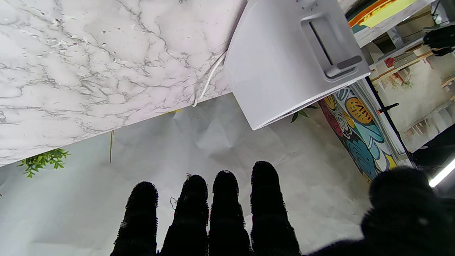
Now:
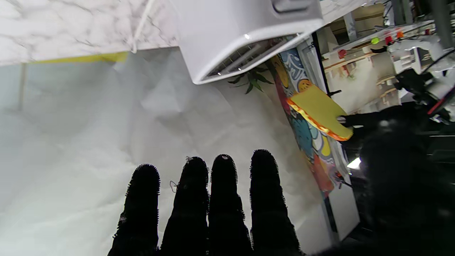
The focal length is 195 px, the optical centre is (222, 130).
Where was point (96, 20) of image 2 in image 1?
[171, 92]
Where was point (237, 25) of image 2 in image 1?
[296, 93]
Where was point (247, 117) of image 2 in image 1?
[296, 146]
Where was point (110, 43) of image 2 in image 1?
[178, 103]
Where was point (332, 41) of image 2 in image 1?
[375, 51]
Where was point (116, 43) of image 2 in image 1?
[182, 102]
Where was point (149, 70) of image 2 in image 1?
[201, 114]
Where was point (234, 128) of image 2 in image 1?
[285, 158]
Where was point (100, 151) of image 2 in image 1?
[168, 191]
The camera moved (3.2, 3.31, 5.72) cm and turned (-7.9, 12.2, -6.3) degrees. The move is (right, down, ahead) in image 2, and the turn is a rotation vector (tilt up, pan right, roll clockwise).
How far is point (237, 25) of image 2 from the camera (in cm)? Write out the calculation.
Match in image 1: (296, 93)
Lens distortion: small
Without the rotation = (296, 93) rotated by (7.9, -12.2, 6.3) degrees = (258, 73)
Shift in y = 73 - 25 = 48 px
Pixels from centre = 73 - 130 = -57 px
Depth = (focal length * move down - pixels from centre * move ahead) / shift = (195 * 3.31 - (-57) * 5.72) / 48 = (645.45 - (-326.04)) / 48 = 971.49 / 48 = 20.2 cm
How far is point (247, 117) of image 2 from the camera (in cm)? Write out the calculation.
Match in image 1: (296, 146)
Lens distortion: small
Without the rotation = (296, 146) rotated by (7.9, -12.2, 6.3) degrees = (251, 124)
Shift in y = 124 - 117 = 7 px, too small to triangulate
Depth ~ 102.0 cm
